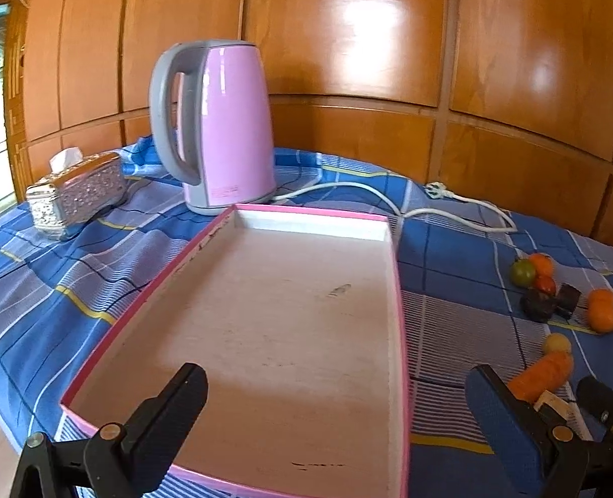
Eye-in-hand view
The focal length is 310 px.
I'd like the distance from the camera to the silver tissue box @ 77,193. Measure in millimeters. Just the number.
396

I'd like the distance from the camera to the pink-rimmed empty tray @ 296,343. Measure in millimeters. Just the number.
213

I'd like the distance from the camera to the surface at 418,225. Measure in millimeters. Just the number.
373

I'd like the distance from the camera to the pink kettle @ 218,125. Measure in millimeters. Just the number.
368

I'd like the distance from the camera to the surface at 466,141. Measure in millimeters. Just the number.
482

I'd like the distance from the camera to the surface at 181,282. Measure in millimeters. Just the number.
264

